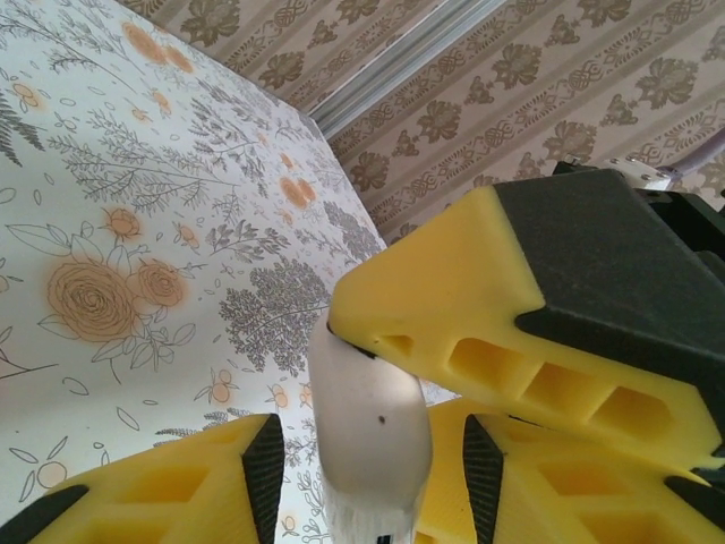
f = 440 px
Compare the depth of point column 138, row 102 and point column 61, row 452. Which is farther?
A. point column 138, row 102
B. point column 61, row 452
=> A
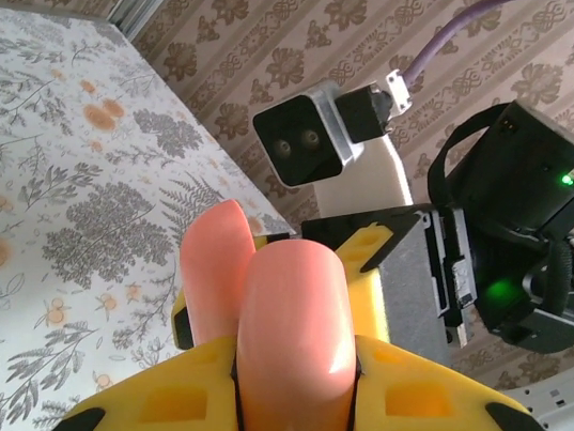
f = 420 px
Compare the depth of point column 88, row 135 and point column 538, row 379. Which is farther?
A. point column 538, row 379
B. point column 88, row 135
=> A
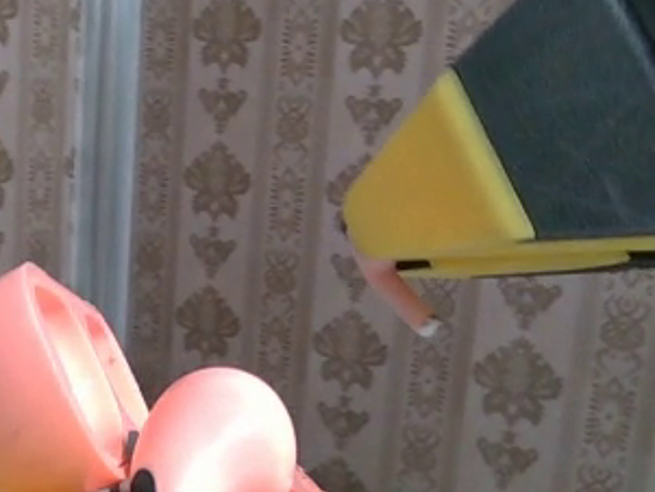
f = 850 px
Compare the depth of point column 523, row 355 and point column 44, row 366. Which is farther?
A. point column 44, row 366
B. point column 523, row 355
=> B
